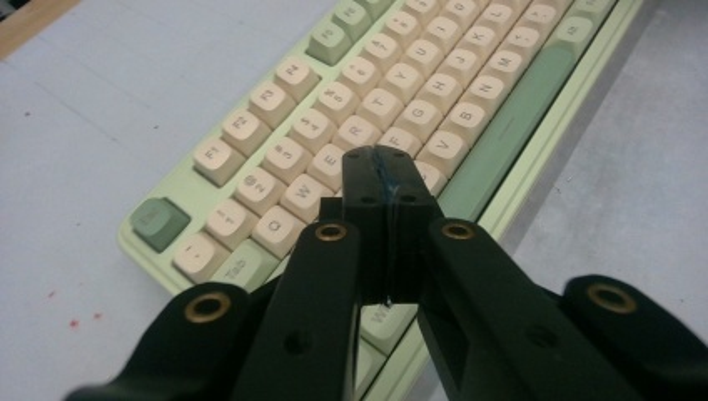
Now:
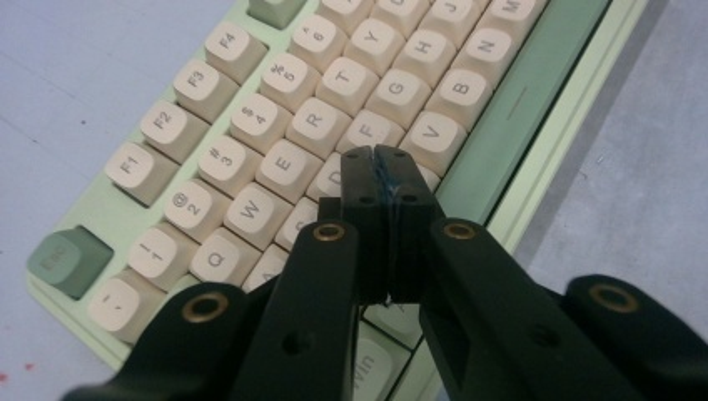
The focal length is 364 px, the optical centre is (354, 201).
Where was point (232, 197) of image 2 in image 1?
[288, 183]
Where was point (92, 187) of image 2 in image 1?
[176, 170]
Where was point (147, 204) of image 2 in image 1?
[220, 185]
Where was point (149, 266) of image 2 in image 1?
[223, 227]
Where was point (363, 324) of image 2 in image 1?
hidden
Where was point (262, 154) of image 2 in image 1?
[313, 153]
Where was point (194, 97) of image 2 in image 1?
[265, 108]
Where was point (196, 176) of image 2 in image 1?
[260, 165]
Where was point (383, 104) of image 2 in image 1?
[408, 123]
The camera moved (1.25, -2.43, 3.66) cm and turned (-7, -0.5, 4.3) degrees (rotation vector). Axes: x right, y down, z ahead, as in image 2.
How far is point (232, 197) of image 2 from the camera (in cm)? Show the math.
In image 1: (288, 183)
Lens distortion: small
With the camera's turn undone = (288, 183) rotated by (7, 0.5, -4.3) degrees = (288, 143)
Disparity in x = 288 - 232 = 56 px
Pixels from centre = 288 - 354 = -66 px
Depth = (focal length * move right - pixels from centre * move ahead) / disparity = (364 * 1.25 - (-66) * 3.66) / 56 = (455 - (-241.56)) / 56 = 696.56 / 56 = 12.4 cm
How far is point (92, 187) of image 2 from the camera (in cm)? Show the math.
In image 1: (176, 170)
Lens distortion: small
With the camera's turn undone = (176, 170) rotated by (7, 0.5, -4.3) degrees = (174, 138)
Disparity in x = 174 - 92 = 82 px
Pixels from centre = 174 - 354 = -180 px
Depth = (focal length * move right - pixels from centre * move ahead) / disparity = (364 * 1.25 - (-180) * 3.66) / 82 = (455 - (-658.8)) / 82 = 1113.8 / 82 = 13.6 cm
